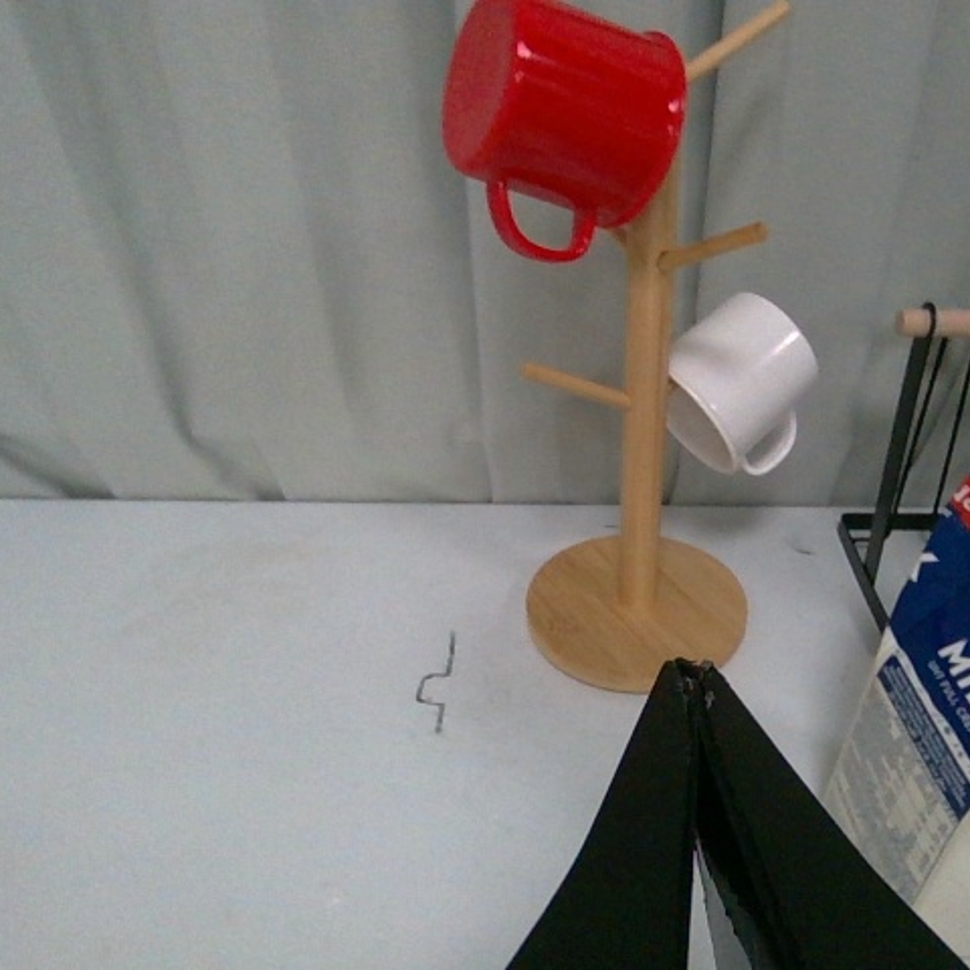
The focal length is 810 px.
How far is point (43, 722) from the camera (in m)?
0.393
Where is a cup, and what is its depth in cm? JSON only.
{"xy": [742, 364], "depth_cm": 38.0}
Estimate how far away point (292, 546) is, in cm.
51.6
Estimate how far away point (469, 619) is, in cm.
46.1
